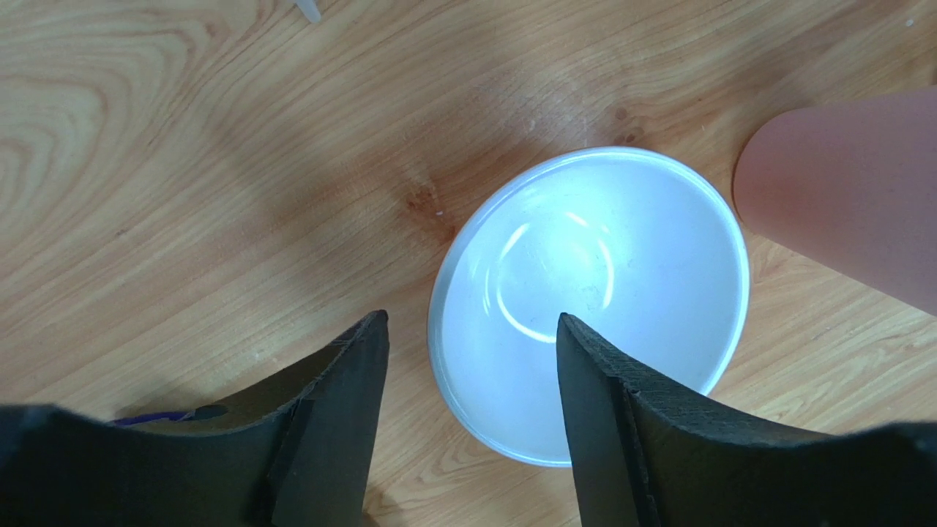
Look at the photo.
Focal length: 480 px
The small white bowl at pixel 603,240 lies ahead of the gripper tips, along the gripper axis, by 54mm.
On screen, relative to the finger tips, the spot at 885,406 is lower.
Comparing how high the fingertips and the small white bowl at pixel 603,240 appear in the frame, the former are lower.
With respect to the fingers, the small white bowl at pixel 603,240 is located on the right.
